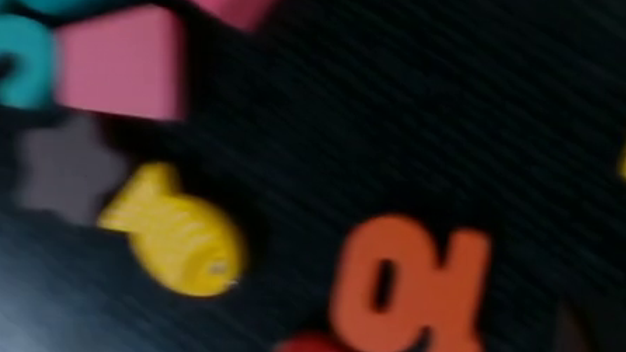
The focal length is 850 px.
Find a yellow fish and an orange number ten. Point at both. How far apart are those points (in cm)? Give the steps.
Yellow fish: pixel (174, 232), depth ≈ 26.3 cm
Orange number ten: pixel (414, 292), depth ≈ 24.9 cm
Difference across the image ≈ 7.4 cm
Depth difference = 26.3 - 24.9 = 1.4 cm
Distance = √(difference across the image² + depth difference²) = √(7.4² + 1.4²) = 7.5 cm
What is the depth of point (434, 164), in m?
0.255
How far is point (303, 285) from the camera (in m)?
0.264
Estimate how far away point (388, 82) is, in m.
0.258
